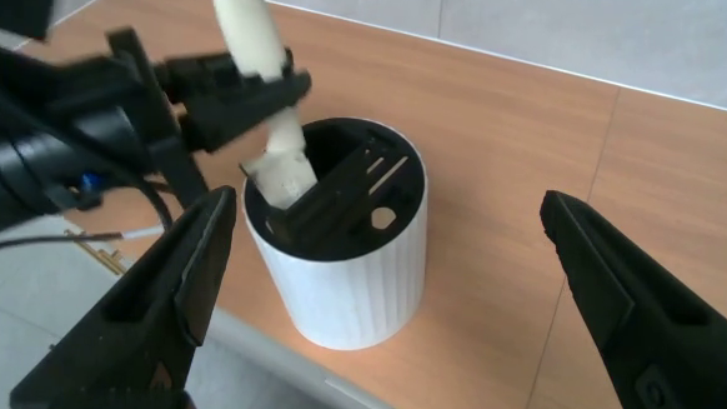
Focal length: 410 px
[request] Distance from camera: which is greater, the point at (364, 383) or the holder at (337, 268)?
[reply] The point at (364, 383).
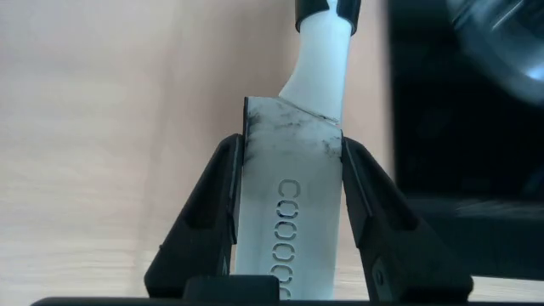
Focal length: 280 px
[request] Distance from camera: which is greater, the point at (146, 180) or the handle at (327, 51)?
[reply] The point at (146, 180).
